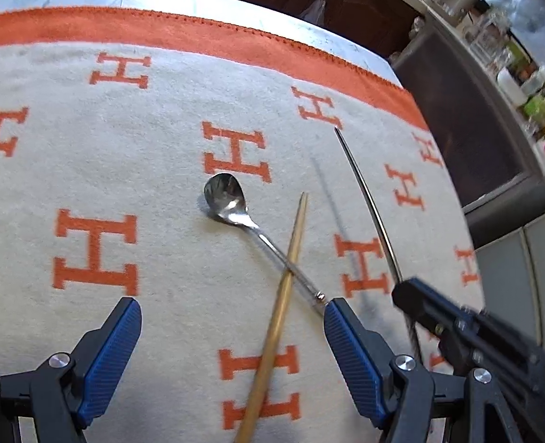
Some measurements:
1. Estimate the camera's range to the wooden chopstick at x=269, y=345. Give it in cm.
The wooden chopstick at x=269, y=345 sits about 15.2 cm away.
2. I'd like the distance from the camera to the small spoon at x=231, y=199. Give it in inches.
I'd estimate 6.7 in.
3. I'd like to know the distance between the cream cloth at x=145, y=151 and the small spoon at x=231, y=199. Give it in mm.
Roughly 63 mm in a straight line.
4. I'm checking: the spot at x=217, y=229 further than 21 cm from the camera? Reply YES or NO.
NO.
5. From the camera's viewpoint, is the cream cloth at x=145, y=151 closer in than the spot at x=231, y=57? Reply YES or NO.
YES.
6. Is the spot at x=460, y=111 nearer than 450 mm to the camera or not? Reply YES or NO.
NO.
